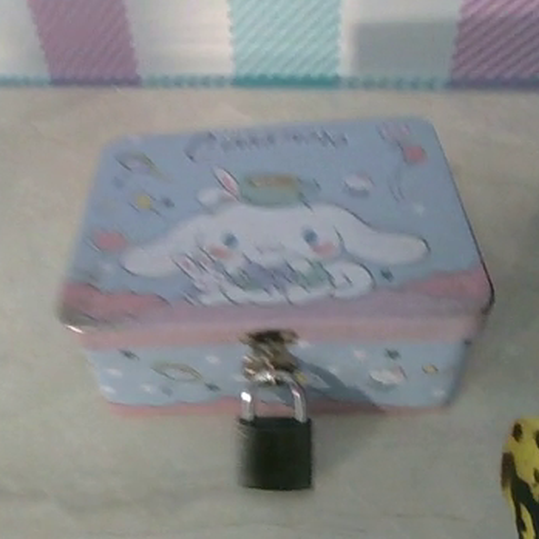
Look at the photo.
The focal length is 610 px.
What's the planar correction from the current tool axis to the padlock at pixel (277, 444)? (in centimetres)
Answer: Right by 3.3 cm and down by 12.1 cm
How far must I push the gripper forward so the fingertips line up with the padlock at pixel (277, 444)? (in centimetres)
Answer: 11.8 cm
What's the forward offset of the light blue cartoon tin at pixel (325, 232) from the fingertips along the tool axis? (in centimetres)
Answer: 16.7 cm
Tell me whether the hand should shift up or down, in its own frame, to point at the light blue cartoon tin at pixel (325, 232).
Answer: Down
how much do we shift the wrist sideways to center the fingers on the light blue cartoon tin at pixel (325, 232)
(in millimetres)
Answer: Right by 55 mm
